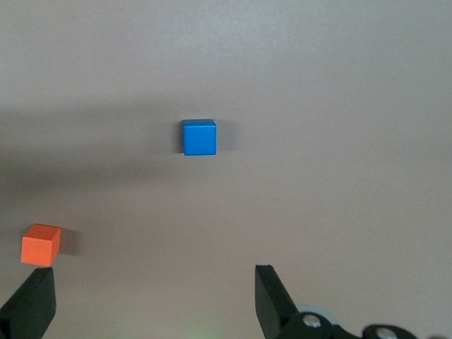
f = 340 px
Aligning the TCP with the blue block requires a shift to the right.
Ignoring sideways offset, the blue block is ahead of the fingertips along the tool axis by 36.3 cm.
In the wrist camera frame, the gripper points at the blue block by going up.
